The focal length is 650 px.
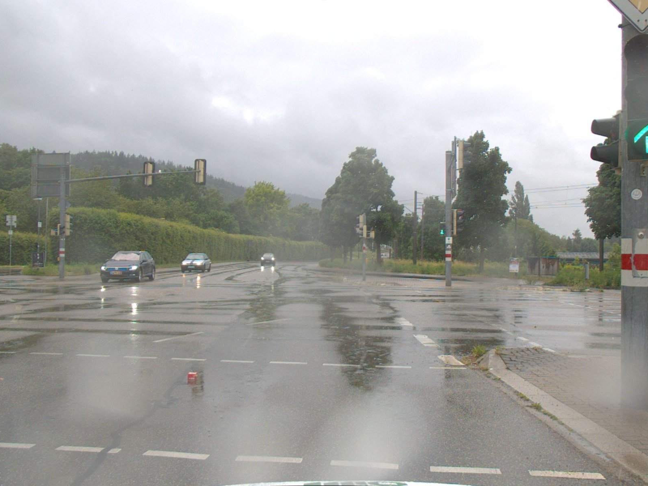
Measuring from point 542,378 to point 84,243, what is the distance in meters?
43.7

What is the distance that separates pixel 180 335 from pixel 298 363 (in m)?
3.50

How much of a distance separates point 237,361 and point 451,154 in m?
23.6

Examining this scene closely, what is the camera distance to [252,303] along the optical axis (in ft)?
60.1

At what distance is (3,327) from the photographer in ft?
40.4

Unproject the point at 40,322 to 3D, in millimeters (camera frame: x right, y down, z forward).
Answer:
(-5732, 1538, 13221)

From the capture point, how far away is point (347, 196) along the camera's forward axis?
5209cm

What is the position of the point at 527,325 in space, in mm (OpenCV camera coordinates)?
(4269, 1650, 13758)

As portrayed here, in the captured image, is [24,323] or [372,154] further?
[372,154]

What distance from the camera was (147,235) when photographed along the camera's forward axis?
53089mm

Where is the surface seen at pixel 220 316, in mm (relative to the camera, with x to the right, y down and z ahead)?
(-2351, 1609, 14929)

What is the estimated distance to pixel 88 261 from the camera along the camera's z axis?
47256mm

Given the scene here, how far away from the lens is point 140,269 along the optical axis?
31.4 metres

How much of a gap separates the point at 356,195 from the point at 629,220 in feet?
73.4

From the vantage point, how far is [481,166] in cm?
4329

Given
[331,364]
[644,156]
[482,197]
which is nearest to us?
[331,364]

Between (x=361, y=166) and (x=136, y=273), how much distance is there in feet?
82.2

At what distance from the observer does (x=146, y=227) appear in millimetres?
52931

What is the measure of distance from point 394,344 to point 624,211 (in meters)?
30.6

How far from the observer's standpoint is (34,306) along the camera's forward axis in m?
16.8

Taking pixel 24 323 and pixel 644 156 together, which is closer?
pixel 24 323

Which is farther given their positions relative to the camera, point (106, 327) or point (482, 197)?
point (482, 197)

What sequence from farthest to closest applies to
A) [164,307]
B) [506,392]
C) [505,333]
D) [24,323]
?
[164,307] > [24,323] > [505,333] > [506,392]
